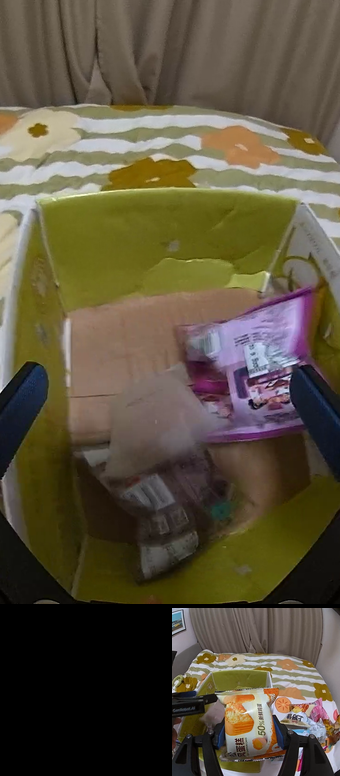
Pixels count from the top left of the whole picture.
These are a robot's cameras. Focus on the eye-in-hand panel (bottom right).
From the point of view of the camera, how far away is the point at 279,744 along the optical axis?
0.232 ft

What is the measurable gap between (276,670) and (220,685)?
65.5 centimetres

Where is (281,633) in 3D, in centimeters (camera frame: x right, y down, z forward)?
(39.7, -85.9, 90.1)

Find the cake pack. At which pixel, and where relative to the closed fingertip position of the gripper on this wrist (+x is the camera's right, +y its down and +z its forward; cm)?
(248, 718), offset (0.0, -1.3, -3.6)

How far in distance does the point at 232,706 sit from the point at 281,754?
0.097m

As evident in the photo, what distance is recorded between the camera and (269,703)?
0.110 metres

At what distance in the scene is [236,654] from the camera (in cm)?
104.7

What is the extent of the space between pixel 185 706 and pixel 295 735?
14.5cm

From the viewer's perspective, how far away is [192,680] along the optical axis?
0.685 m

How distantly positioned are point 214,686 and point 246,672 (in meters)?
0.164

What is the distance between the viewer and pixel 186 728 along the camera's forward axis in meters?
0.161

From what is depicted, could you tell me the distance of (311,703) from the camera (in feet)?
0.920

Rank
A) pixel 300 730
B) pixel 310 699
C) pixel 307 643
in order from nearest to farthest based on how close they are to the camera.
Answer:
pixel 300 730 → pixel 310 699 → pixel 307 643

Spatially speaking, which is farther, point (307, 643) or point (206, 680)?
point (307, 643)

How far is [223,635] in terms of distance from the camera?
3.319 feet

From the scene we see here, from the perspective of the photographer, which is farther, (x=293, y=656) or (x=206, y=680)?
(x=293, y=656)

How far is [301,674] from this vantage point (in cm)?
78.6

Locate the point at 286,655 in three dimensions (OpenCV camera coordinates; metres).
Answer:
(0.529, -0.622, 1.170)
